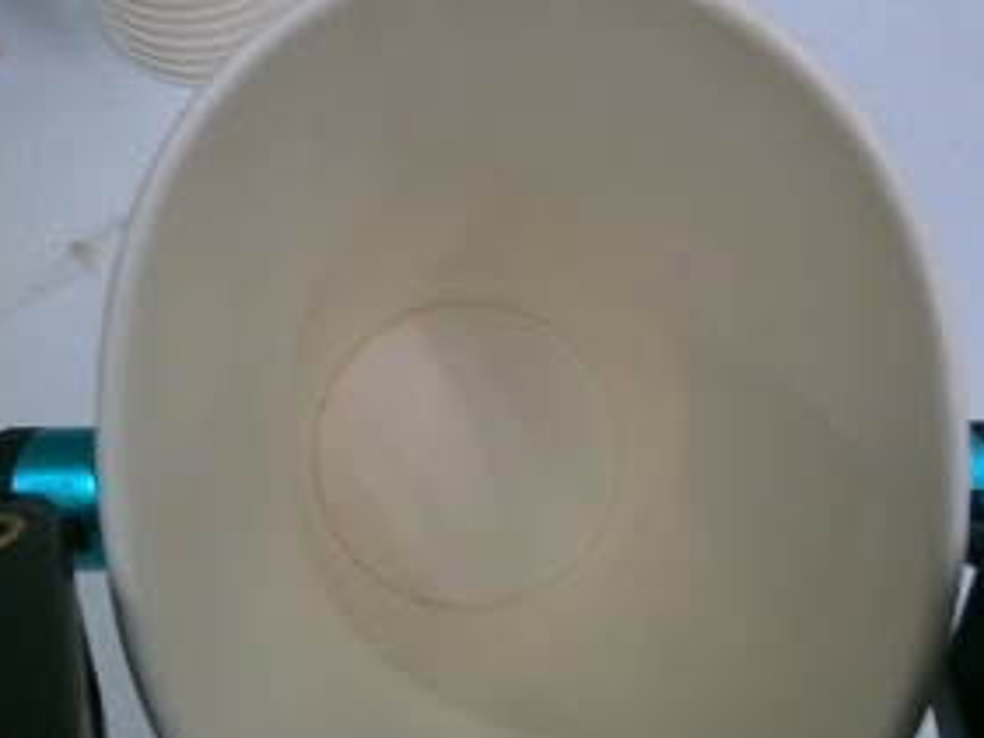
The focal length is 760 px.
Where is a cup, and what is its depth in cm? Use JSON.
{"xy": [506, 435], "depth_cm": 11.4}
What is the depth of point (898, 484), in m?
0.072
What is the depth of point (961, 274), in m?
0.236
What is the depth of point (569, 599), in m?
0.105
